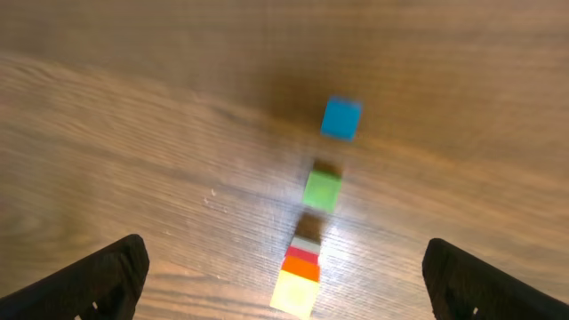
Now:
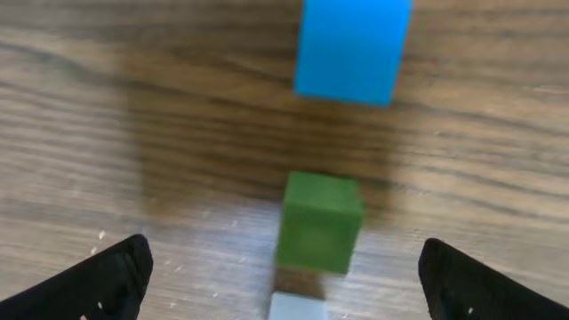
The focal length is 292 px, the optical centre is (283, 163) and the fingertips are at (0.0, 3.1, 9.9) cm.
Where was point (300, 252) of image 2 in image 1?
[314, 196]
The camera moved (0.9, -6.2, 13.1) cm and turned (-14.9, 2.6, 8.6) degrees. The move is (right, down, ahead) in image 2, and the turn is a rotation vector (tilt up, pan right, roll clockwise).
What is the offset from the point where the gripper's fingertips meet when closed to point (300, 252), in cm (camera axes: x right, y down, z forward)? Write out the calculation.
In image 1: (314, 196)
Lens distortion: small
Without the rotation = (314, 196) rotated by (14.9, -2.6, -8.6) degrees = (300, 116)
Shift in y = 116 - 252 = -136 px
Pixels from centre = 116 - 163 = -47 px
Depth = (focal length · move down - pixels from centre · move ahead) / shift = (292 · (-6.2) - (-47) · 13.1) / (-136) = (-1810.4 - (-615.7)) / (-136) = -1194.7 / (-136) = 8.8 cm
Right of the camera = (x - centre x) · depth / focal length = (300 - 283) · 8.8 / 292 = 0.5 cm
Down from the camera = (y - centre y) · depth / focal length = (252 - 163) · 8.8 / 292 = 2.7 cm
From the fingertips = (right, down, depth) - fingertips = (0.5, 2.7, 8.8) - (0.0, 3.1, 9.9) = (0.5, -0.4, -1.1) cm
Would closing now pinch that exact spot? yes
